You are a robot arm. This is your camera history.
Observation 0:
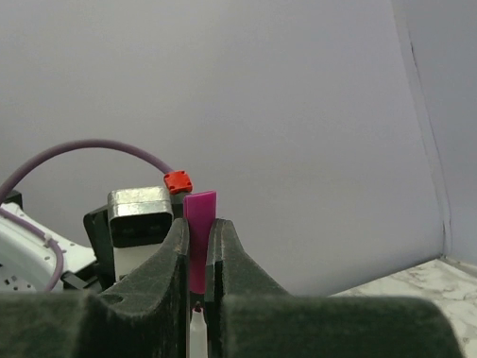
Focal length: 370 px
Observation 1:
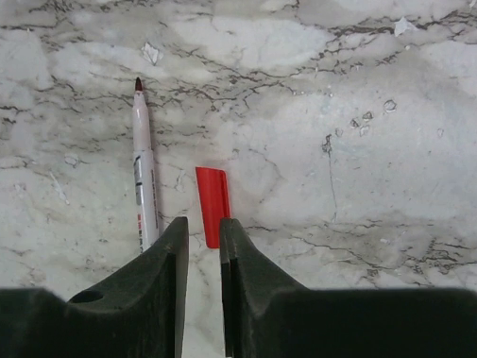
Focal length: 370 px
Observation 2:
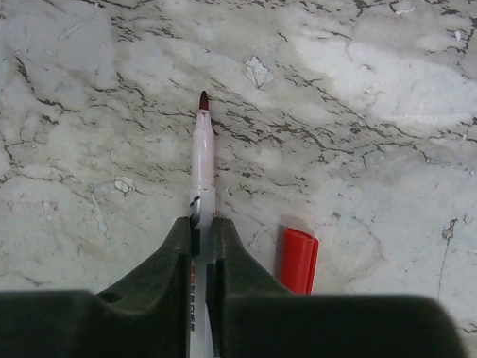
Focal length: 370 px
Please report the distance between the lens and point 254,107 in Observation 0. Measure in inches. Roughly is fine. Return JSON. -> {"value_in": 30}
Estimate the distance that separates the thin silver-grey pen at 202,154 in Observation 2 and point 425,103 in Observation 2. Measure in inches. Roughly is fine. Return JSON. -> {"value_in": 3}
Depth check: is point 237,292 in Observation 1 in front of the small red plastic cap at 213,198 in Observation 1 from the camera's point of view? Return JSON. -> {"value": true}
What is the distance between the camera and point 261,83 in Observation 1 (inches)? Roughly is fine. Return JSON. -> {"value_in": 7}
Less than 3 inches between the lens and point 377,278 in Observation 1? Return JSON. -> {"value": false}
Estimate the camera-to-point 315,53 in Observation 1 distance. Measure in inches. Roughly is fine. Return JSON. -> {"value_in": 7}
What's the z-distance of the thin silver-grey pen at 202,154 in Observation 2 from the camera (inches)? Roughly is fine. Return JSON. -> {"value_in": 6}
